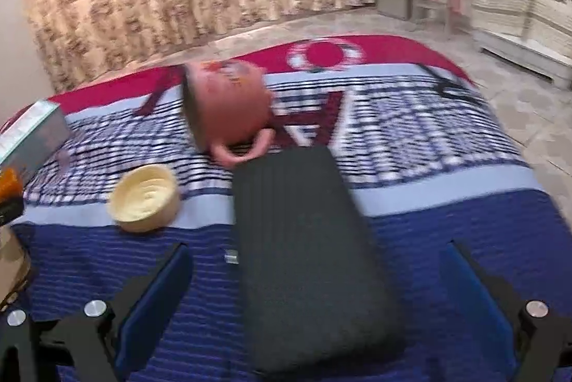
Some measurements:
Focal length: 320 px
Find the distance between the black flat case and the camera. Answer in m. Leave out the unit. 0.166
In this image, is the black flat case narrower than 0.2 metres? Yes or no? yes
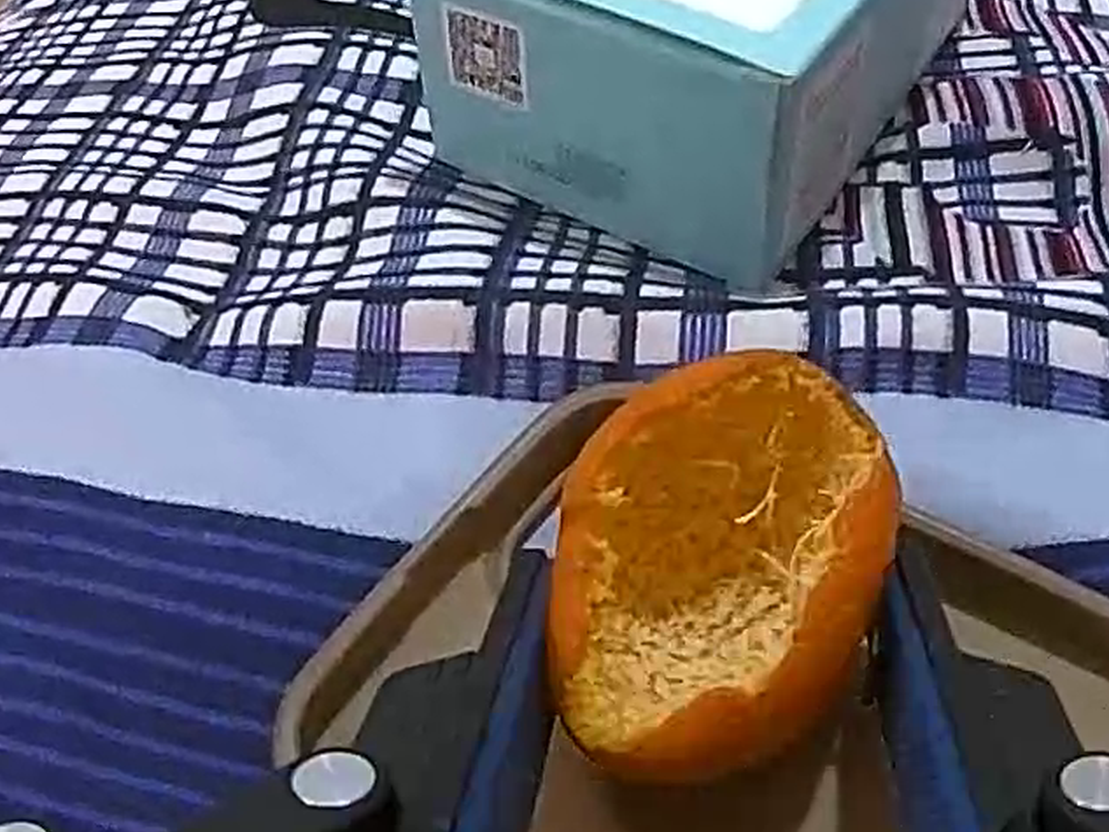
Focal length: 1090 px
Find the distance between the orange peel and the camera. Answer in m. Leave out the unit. 0.103
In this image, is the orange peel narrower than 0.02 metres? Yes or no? no
